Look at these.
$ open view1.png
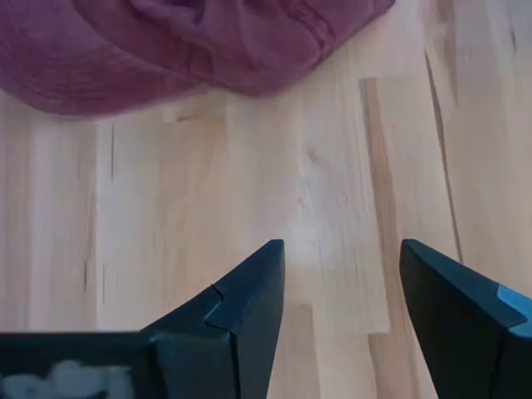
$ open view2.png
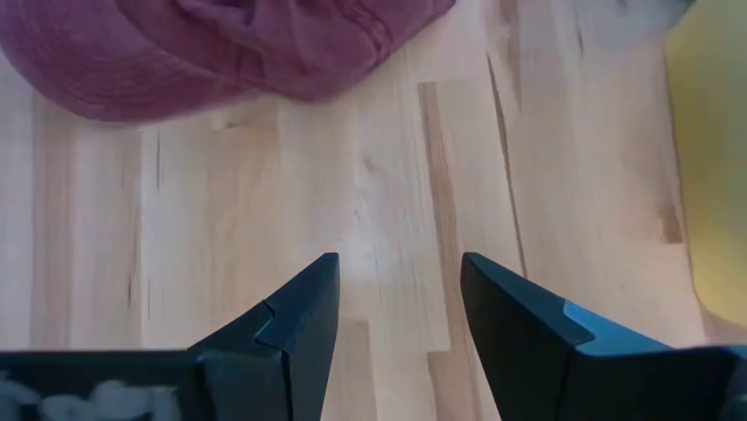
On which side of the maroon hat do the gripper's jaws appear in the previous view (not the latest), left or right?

right

